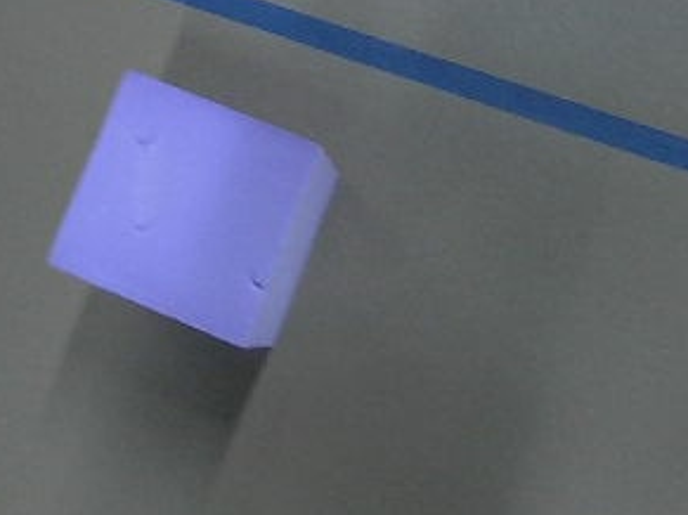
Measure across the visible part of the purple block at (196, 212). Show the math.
Physical size: about 6.0 cm
Opposite edges: (157, 310), (238, 111)
Apparent size = sqrt((238 - 157)^2 + (310 - 111)^2) = 215 px
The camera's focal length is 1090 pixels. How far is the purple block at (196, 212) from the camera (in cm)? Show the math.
Distance from the camera = focal length * physical size / apparent size = 1090 * 6.0 / 215 = 30.4 cm
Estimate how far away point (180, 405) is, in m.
0.360
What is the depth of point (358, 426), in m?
0.353
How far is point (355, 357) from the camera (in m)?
0.357
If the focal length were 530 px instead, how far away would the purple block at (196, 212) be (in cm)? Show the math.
Distance from the camera = focal length * physical size / apparent size = 530 * 6.0 / 215 = 14.8 cm
